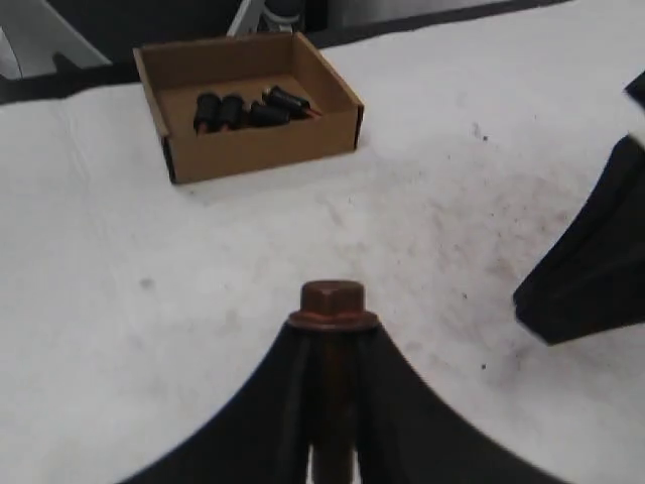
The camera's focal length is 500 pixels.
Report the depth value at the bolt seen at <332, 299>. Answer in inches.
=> 4.3 inches
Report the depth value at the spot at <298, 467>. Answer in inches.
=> 3.5 inches
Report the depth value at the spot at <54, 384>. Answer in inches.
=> 9.6 inches
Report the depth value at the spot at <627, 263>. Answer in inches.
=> 6.2 inches
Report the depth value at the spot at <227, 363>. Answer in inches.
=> 10.1 inches
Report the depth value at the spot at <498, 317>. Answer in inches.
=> 11.4 inches
